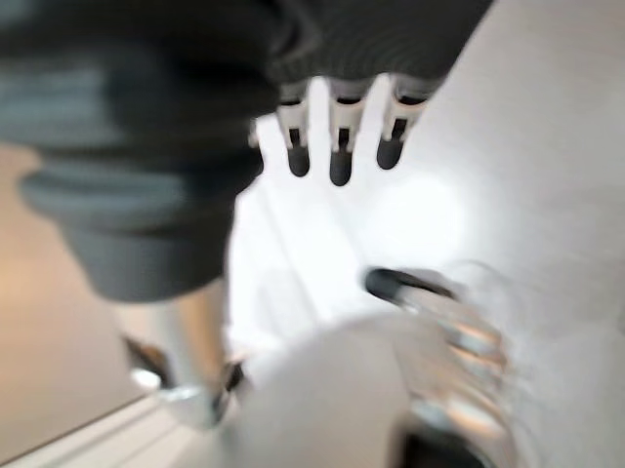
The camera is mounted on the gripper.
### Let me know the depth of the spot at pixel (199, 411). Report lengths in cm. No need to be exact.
16 cm

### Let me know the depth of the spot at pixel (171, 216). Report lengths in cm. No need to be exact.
6 cm

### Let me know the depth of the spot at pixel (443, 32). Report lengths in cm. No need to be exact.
7 cm

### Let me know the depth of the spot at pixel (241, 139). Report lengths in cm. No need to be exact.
7 cm

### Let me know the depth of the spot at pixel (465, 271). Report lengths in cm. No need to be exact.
62 cm

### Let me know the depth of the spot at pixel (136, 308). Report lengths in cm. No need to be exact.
10 cm

